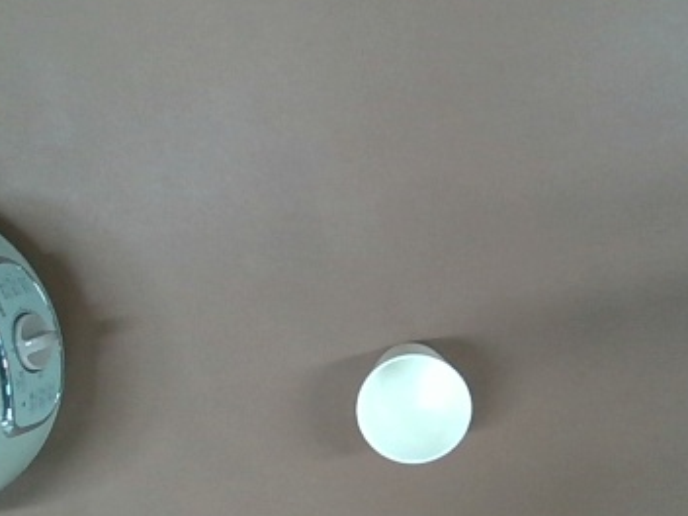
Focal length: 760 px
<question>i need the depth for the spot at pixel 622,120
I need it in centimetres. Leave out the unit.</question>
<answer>56.1</answer>
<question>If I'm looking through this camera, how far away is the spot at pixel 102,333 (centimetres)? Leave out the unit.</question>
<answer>59.9</answer>
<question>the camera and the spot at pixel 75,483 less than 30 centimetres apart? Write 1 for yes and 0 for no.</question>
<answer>0</answer>
